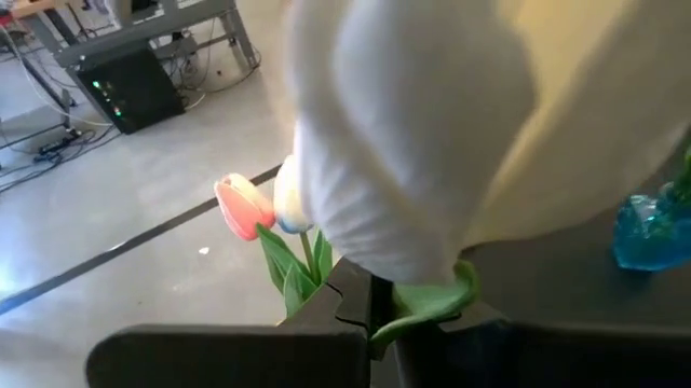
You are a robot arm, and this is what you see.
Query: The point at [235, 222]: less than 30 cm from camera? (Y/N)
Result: Y
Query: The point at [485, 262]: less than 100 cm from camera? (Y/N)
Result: Y
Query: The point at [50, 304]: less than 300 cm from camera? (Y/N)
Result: Y
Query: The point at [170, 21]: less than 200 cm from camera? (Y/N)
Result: N
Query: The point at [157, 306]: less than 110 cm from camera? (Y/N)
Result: N
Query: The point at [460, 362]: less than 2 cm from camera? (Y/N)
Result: N
